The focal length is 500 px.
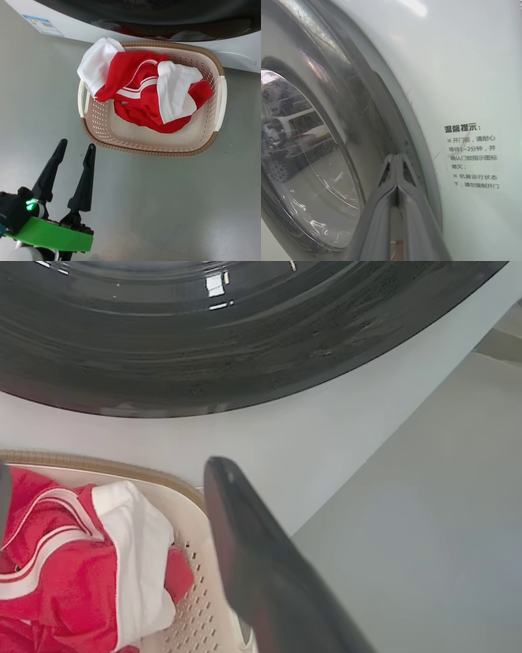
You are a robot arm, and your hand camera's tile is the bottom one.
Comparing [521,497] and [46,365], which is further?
[521,497]

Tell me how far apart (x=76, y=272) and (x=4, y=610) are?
260mm

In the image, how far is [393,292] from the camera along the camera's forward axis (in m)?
0.318

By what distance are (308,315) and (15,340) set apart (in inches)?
7.40

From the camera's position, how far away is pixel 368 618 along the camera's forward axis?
653mm

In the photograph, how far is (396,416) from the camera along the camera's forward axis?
17.82 inches

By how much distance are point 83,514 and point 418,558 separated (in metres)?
0.516

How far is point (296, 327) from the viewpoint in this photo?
32.8 cm

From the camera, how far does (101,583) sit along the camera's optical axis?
0.338m

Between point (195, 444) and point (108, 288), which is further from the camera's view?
point (195, 444)

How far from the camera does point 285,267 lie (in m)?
0.317

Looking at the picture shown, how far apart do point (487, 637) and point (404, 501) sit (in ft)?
0.642

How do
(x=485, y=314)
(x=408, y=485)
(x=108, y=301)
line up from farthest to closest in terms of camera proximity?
(x=408, y=485) → (x=485, y=314) → (x=108, y=301)

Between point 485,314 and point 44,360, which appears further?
point 485,314

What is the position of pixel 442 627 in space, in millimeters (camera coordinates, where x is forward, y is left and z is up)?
(700, -204, -197)

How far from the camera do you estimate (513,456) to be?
106.0 centimetres

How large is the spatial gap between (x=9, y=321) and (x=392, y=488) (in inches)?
26.23

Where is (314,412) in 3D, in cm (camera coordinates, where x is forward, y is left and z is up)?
(43.4, -4.2, 3.8)

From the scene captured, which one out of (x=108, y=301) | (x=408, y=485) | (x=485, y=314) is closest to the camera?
(x=108, y=301)

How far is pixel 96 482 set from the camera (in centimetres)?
43.8

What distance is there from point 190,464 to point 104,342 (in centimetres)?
18.2

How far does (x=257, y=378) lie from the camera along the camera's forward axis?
345 mm

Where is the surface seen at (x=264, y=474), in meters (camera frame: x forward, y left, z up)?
(0.492, -0.002, -0.015)
